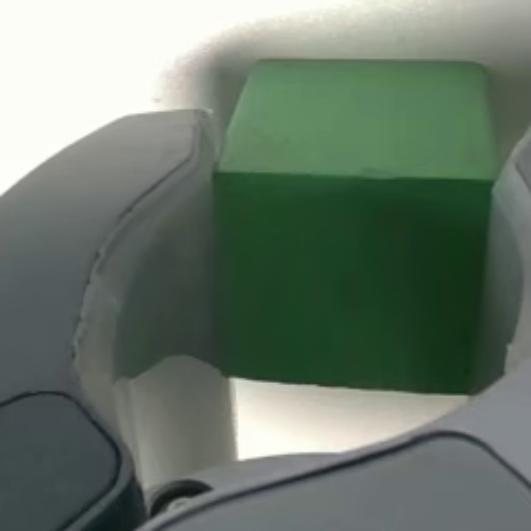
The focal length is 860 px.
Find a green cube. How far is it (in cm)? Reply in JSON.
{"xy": [359, 164], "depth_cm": 11.5}
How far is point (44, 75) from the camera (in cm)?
16.1
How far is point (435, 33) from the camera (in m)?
0.14
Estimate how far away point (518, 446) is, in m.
0.06
